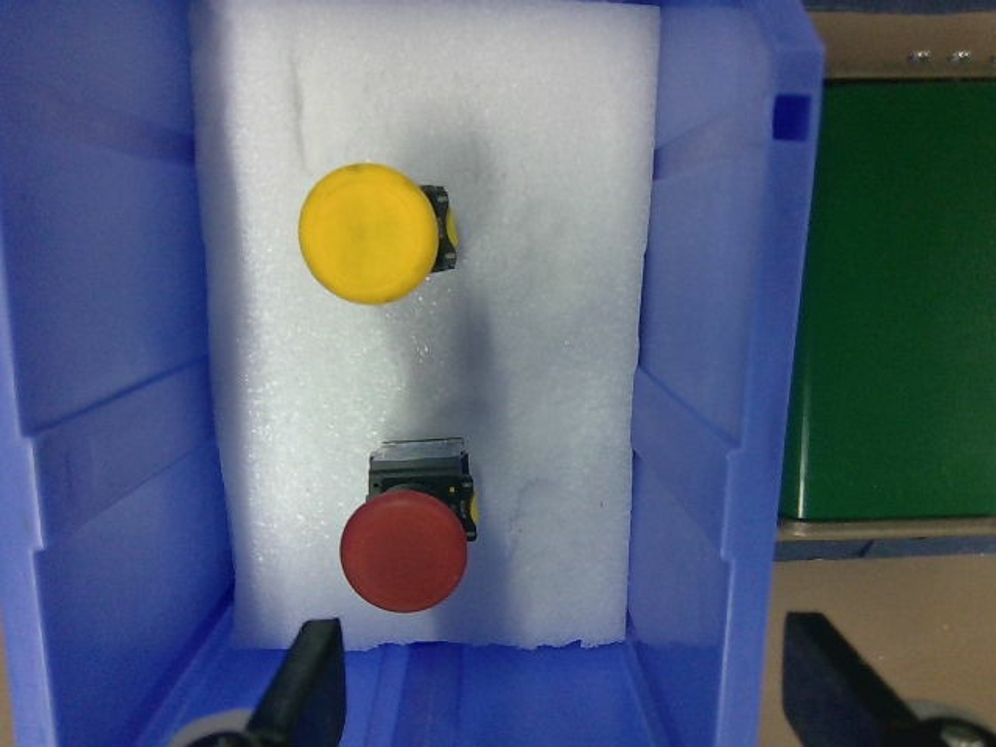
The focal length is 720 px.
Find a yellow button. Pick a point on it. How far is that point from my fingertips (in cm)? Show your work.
Where the fingertips would meet: pixel (558, 635), depth: about 16.0 cm
Yellow button: pixel (368, 232), depth: about 19.8 cm
Forward = object depth - fingertip depth = 19.8 - 16.0 = 3.8 cm
Right of the fingertips: about -4.9 cm
Down from the fingertips: about -9.7 cm
Straight-line distance = sqrt(forward^2 + right^2 + down^2) = sqrt(3.8^2 + (-4.9)^2 + (-9.7)^2) = 11.5 cm
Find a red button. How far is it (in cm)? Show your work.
Position in the image: (402, 548)
Edges: (341, 550), (466, 550)
Apparent size = 466 - 341 = 125 px
Real size: about 3.7 cm
Distance = focal length * real size / apparent size = 720 * 3.7 / 125 = 21.3 cm
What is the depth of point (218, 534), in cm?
29.1
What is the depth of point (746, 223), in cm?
18.1
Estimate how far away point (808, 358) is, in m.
0.249
